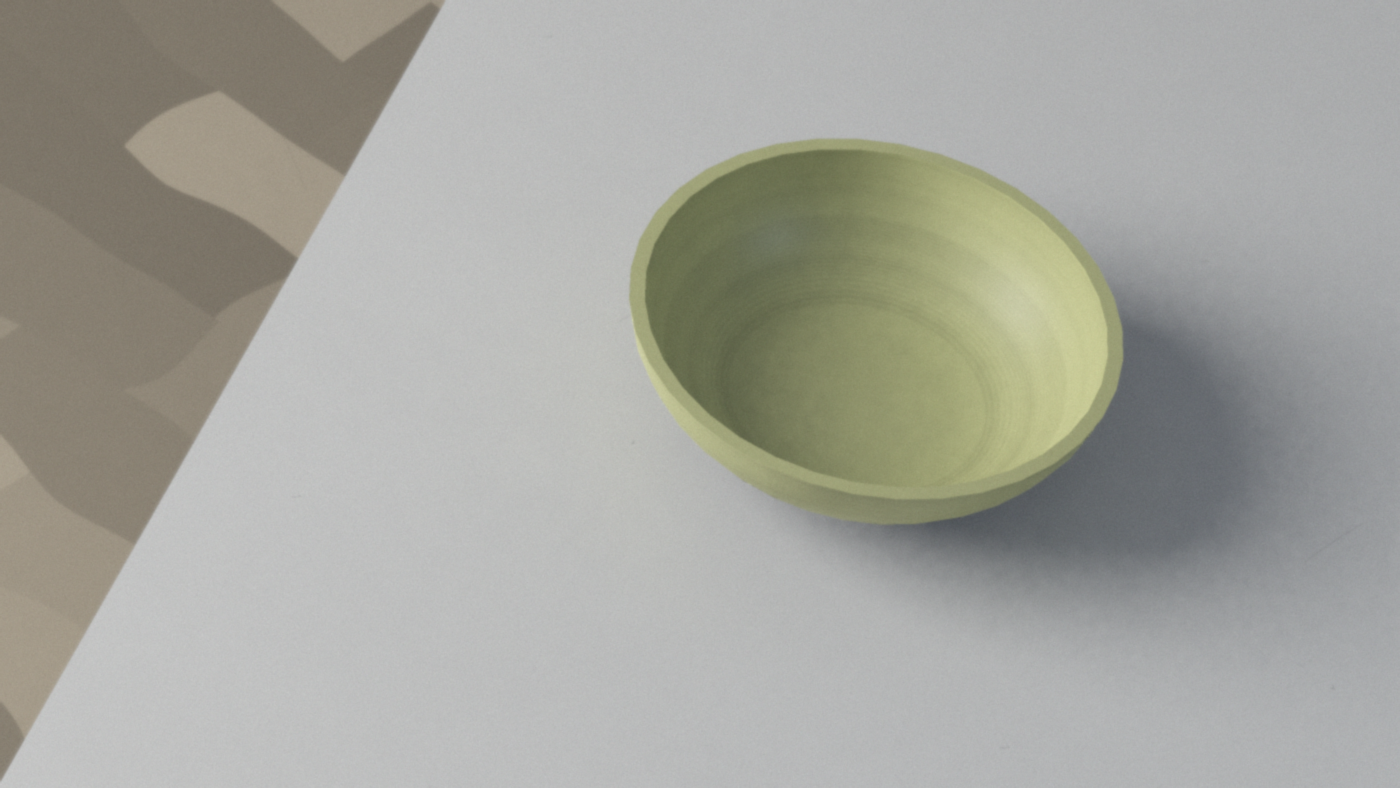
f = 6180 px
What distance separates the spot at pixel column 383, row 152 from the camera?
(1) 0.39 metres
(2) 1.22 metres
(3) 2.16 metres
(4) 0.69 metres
2
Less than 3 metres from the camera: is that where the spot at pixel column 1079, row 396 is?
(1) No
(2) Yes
2
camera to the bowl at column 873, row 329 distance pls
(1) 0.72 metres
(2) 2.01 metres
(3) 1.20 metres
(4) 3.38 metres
3
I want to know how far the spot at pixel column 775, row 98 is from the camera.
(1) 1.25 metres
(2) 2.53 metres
1
